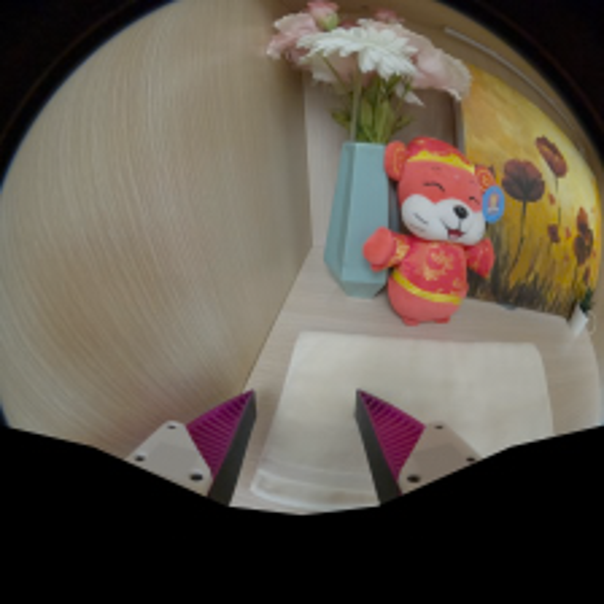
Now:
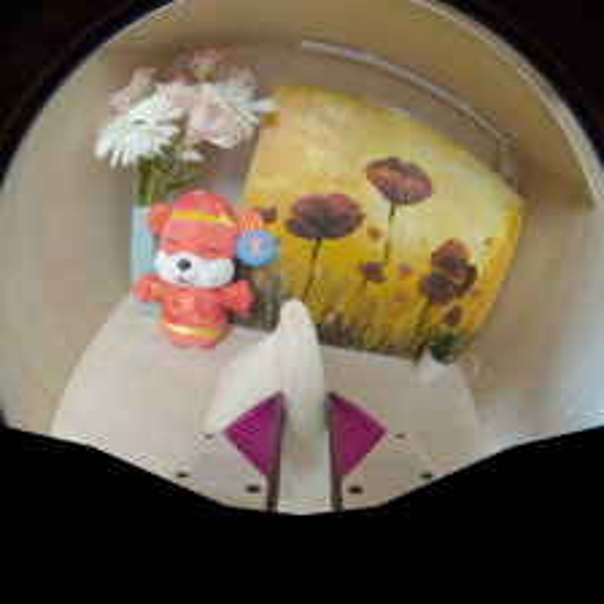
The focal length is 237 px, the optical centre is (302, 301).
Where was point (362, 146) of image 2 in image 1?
[528, 124]
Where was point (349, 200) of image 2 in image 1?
[534, 168]
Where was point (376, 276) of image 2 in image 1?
[555, 237]
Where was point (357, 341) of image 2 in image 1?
[542, 300]
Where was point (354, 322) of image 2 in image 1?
[543, 281]
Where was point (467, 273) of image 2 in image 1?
[590, 237]
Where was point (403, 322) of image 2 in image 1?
[566, 280]
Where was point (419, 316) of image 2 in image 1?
[573, 275]
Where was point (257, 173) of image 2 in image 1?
[471, 132]
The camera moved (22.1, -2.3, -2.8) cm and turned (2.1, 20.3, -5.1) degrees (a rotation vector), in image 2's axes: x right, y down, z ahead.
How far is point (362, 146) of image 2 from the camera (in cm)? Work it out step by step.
Same point in image 1: (528, 124)
Lens distortion: too large to triangulate
Depth ≈ 25.9 cm
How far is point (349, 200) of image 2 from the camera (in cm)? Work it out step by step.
Same point in image 1: (534, 168)
Lens distortion: too large to triangulate
Depth ≈ 29.5 cm
